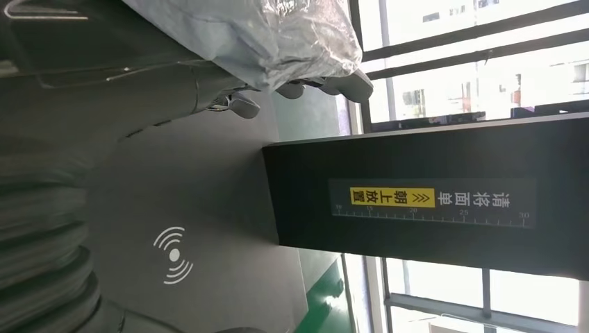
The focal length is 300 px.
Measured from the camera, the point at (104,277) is 19.3 cm away.
